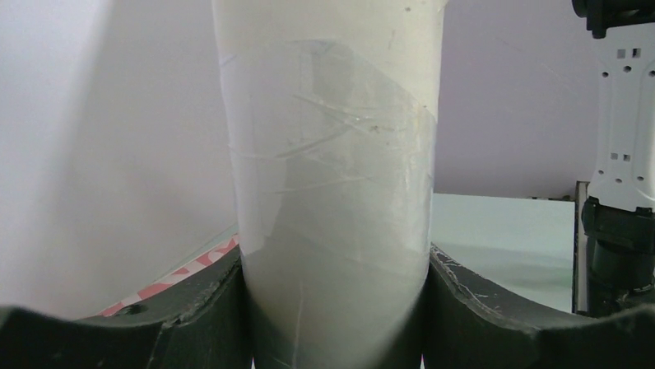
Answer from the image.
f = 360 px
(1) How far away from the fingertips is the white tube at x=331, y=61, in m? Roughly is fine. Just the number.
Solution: 0.09
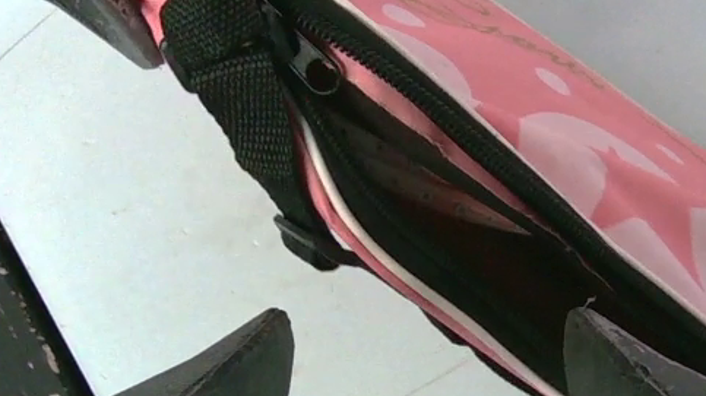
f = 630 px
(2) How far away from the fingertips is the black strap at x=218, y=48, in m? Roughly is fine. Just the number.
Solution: 0.08
